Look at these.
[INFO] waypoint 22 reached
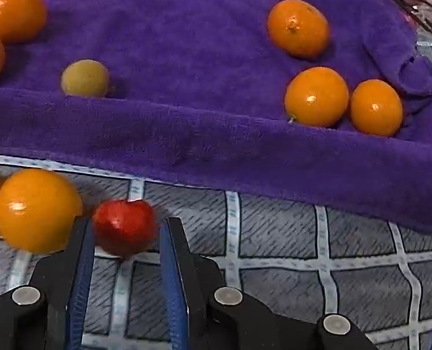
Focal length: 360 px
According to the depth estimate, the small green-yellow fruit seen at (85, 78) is 16.2 centimeters from the camera.
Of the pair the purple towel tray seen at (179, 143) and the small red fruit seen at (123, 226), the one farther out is the purple towel tray.
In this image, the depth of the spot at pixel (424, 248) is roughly 16.0 centimeters.
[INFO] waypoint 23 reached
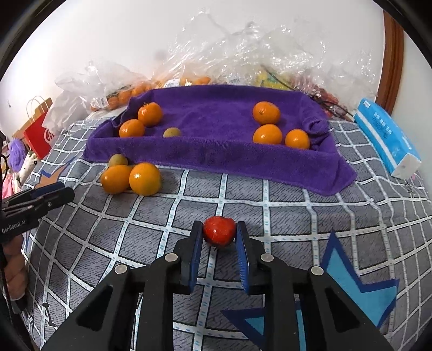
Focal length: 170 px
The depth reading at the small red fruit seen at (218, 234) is 10.6 centimeters.
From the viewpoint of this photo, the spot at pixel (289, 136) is 18.0 centimeters away.
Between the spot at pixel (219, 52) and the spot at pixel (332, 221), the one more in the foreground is the spot at pixel (332, 221).
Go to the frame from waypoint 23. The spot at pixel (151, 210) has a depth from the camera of 15.1 centimeters.
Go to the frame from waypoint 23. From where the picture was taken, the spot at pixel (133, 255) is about 11.8 centimeters away.
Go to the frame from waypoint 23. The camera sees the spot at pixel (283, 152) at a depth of 14.9 centimeters.
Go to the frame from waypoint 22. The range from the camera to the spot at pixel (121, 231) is 12.3 centimeters.
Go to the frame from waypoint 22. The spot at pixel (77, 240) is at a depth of 9.8 centimeters.
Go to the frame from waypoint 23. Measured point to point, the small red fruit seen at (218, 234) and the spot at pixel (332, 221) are 10.4 centimeters apart.
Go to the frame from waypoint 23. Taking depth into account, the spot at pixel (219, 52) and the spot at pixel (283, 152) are 33.8 centimeters apart.
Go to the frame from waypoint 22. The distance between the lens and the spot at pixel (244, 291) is 13.8 centimeters.
